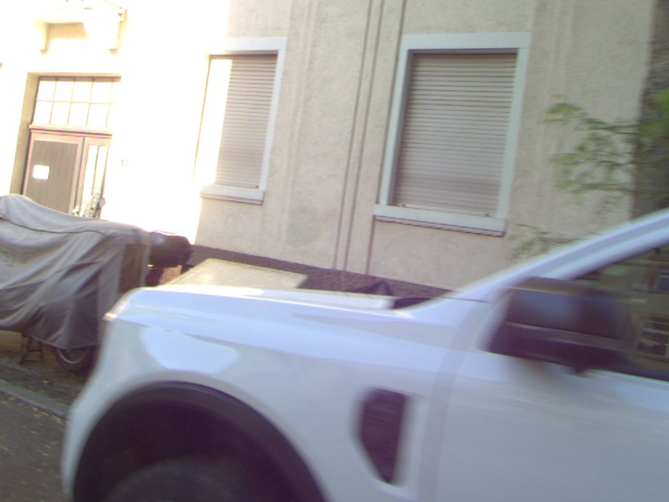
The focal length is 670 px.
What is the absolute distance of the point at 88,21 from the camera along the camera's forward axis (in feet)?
31.8

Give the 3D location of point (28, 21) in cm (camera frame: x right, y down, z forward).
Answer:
(-511, -367, 1053)

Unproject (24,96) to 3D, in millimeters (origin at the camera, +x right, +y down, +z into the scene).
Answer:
(-5450, -2608, 11166)

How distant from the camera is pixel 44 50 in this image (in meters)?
10.9

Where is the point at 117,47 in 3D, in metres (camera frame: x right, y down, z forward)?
(-3.46, -3.11, 10.16)

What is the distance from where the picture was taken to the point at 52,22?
10.6 metres

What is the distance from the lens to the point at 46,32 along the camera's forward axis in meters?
10.9

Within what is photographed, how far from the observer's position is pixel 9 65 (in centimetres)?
1121

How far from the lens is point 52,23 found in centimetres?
1076

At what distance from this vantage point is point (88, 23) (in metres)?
9.69

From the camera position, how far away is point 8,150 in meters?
11.2

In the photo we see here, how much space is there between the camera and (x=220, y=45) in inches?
364
